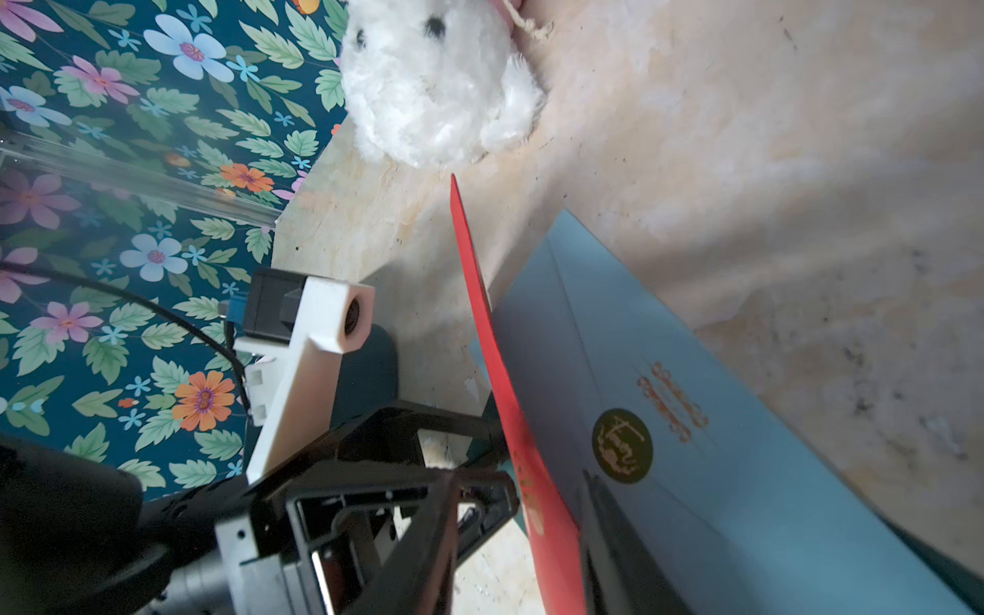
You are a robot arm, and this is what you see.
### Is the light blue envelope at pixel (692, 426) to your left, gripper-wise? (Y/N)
N.

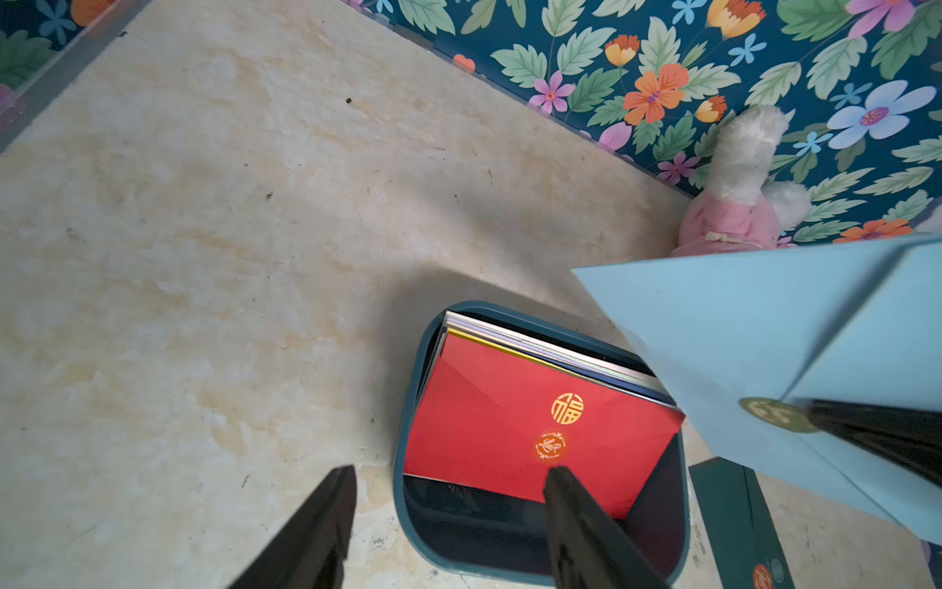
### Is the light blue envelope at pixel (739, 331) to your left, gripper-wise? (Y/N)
N.

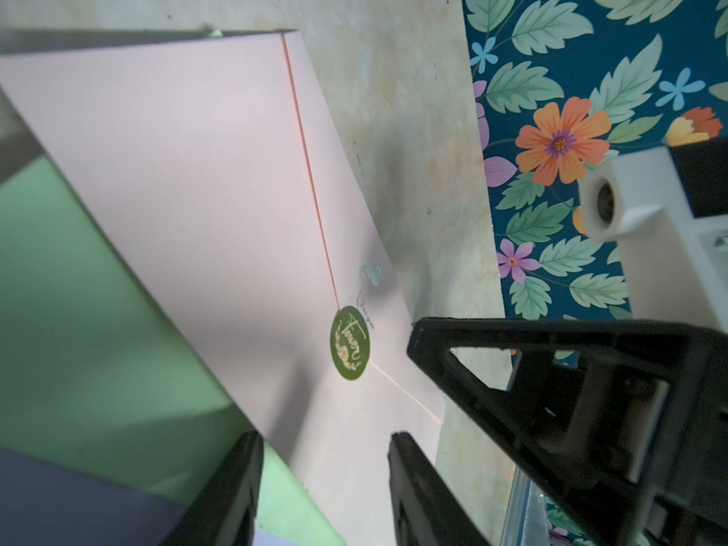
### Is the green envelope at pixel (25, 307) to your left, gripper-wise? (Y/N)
Y.

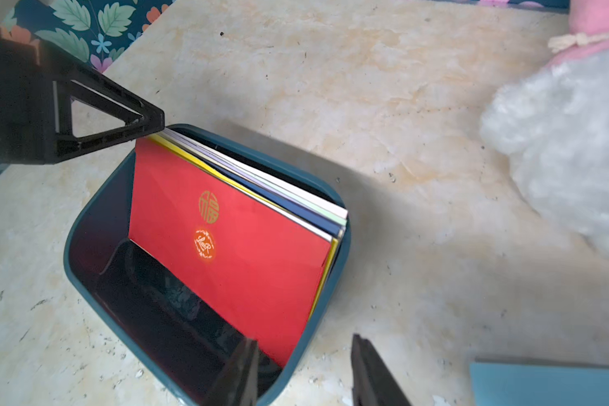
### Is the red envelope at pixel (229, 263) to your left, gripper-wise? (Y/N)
Y.

